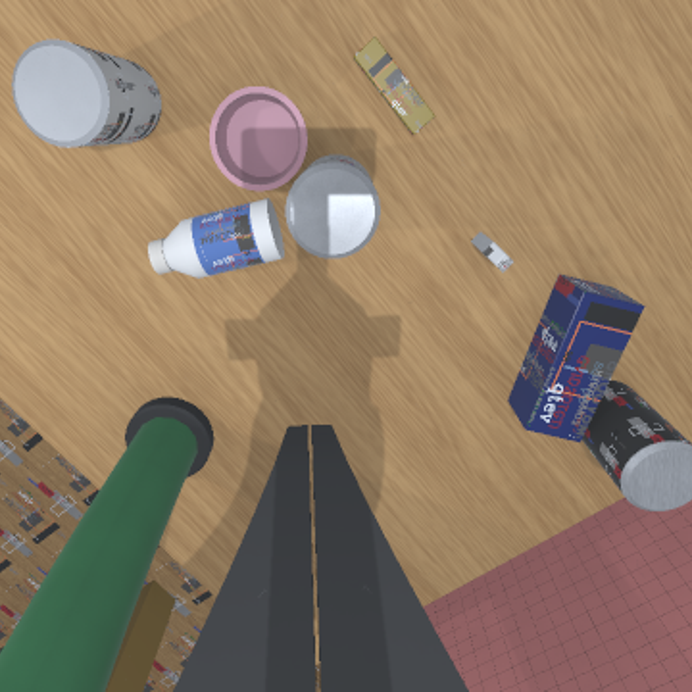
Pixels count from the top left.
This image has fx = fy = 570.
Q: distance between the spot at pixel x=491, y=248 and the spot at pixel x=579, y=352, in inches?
5
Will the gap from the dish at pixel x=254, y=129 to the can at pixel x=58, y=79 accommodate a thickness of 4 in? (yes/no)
no
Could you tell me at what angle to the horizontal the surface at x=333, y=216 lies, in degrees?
0
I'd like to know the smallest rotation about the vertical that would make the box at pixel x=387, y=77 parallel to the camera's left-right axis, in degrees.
50
